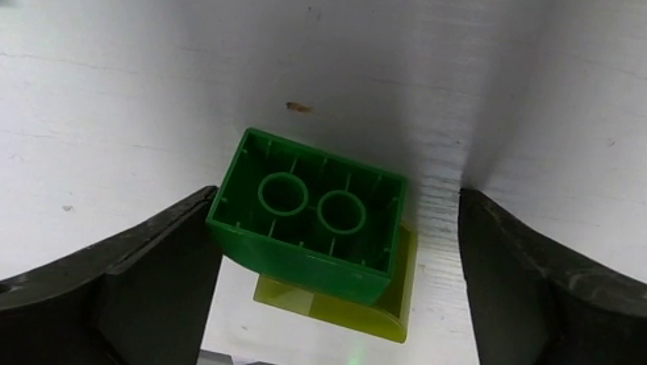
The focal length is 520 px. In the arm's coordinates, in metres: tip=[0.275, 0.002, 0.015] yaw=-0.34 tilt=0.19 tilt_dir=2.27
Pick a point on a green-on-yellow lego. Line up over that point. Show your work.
Green-on-yellow lego: at (309, 232)
Where the gripper would land: (339, 200)
Gap right in the picture ~ -0.005 m
Gap up in the picture ~ 0.005 m, after correcting for the viewing angle (in raw pixels, the point is below the landing spot)
Picture right, in the arm's axes = (cos(yaw), sin(yaw)) = (cos(-0.34), sin(-0.34)) = (0.943, -0.333)
Picture up, in the arm's axes = (-sin(yaw), cos(yaw)) = (0.333, 0.943)
Move = gap right * picture right + gap up * picture up = -0.005 * (0.943, -0.333) + 0.005 * (0.333, 0.943) = (-0.003, 0.006) m
Goal = tip + move = (0.275, 0.002) + (-0.003, 0.006) = (0.272, 0.008) m
Distance to move = sqrt((-0.003)**2 + 0.006**2) = 0.007 m
Already lined up (within 0.02 m)? 0.007 < 0.02, so yes
